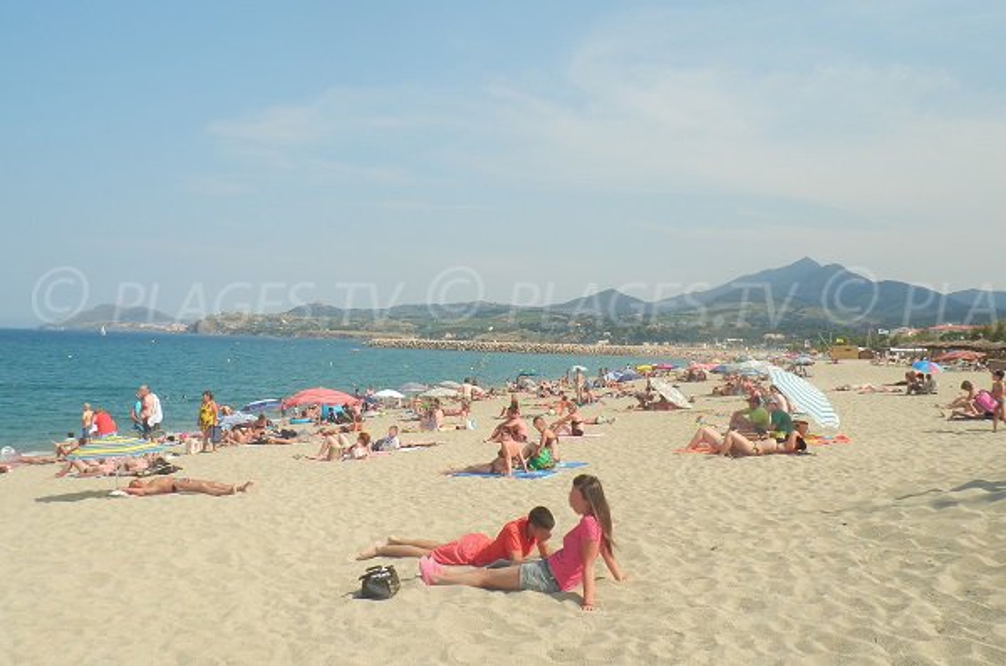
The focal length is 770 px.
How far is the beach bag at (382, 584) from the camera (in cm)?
537.5
